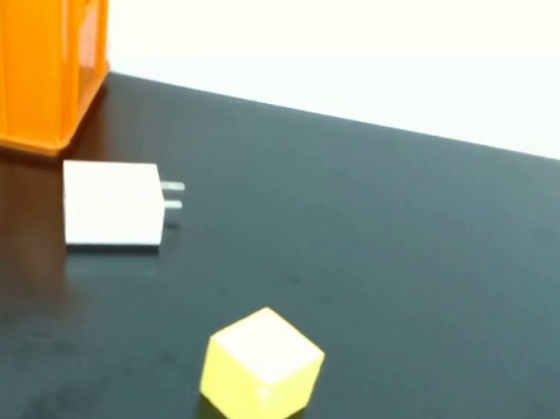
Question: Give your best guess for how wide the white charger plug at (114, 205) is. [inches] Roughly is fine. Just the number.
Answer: 2

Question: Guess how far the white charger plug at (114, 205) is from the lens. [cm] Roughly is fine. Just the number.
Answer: 41

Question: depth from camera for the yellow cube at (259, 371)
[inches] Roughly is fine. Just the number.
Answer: 13

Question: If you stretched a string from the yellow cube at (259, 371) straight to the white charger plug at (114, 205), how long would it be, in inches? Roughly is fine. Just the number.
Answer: 5

